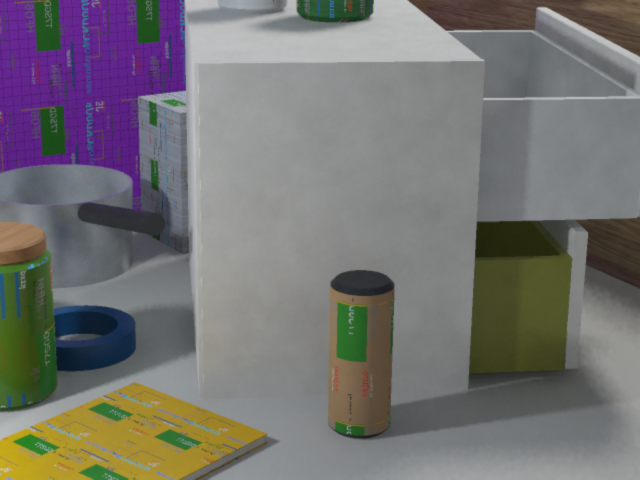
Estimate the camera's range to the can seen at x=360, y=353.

42.9 in.

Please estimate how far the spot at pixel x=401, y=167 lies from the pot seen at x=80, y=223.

17.5 in.

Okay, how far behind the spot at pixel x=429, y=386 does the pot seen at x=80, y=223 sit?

9.0 in.

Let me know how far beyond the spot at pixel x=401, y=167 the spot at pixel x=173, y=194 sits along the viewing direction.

16.5 in.

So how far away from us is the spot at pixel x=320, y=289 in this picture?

46.0 in.

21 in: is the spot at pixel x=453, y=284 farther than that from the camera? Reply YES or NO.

YES.

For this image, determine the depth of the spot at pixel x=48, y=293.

45.5 in.

